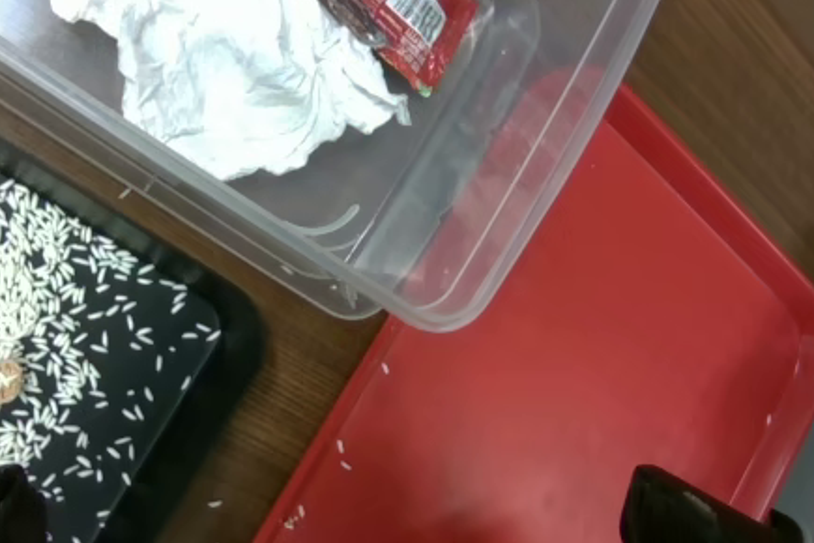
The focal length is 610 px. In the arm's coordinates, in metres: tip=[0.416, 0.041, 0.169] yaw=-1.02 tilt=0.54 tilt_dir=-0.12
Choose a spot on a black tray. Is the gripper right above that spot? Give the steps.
Black tray: pixel (197, 381)
Going straight down, the gripper lands at: (187, 343)
Offset right in the picture ≈ 0.005 m
Offset up in the picture ≈ -0.017 m
Picture right, in the arm's axes = (cos(yaw), sin(yaw)) = (cos(-1.02), sin(-1.02)) = (0.523, -0.852)
Picture up, in the arm's axes = (-sin(yaw), cos(yaw)) = (0.852, 0.523)
Move = offset right · picture right + offset up · picture up = 0.005 · (0.523, -0.852) + (-0.017) · (0.852, 0.523) = (-0.012, -0.013) m
Target = tip + move = (0.416, 0.041) + (-0.012, -0.013) = (0.404, 0.028) m
Distance to move = √((-0.012)² + (-0.013)²) = 0.018 m
Lined up (within 0.02 m)? 0.018 < 0.02, so yes
